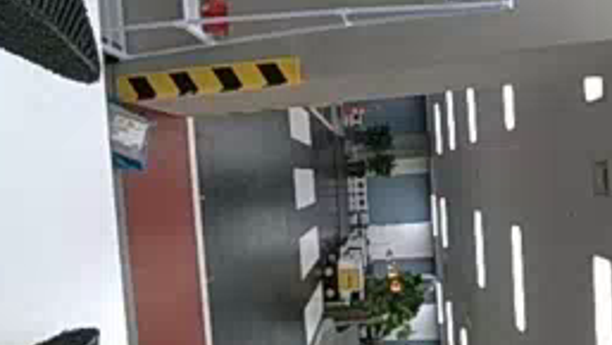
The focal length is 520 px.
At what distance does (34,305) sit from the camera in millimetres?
423

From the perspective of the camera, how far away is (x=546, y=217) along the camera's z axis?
198.87 inches

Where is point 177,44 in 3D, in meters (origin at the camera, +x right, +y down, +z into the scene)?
(-0.525, -0.522, 2.130)

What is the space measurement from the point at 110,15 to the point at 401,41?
45.64 inches

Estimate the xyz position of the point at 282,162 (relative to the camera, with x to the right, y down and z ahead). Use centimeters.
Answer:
(-28.2, -10.4, 608.0)

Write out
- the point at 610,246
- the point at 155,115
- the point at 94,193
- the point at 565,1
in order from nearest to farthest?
the point at 94,193 → the point at 565,1 → the point at 155,115 → the point at 610,246

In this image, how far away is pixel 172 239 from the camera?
269.1 cm

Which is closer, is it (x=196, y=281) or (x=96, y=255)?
(x=96, y=255)

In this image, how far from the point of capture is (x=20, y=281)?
410mm

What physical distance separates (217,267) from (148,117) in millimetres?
1255

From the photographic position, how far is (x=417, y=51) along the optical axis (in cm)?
201.7

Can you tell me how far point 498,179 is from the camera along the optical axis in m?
6.977

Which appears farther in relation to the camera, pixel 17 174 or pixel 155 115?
pixel 155 115

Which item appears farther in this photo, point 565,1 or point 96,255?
point 565,1

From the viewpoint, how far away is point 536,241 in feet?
17.832

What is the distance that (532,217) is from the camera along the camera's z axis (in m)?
5.527

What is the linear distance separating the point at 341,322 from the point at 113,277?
27.888 ft

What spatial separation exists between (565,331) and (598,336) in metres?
0.888

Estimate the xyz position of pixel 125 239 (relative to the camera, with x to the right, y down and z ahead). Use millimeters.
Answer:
(-776, 287, 2186)

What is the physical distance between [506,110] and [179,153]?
4682 millimetres

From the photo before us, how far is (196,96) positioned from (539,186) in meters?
4.045

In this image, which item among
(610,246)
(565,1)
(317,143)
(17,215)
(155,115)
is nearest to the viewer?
(17,215)

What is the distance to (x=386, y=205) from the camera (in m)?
11.481
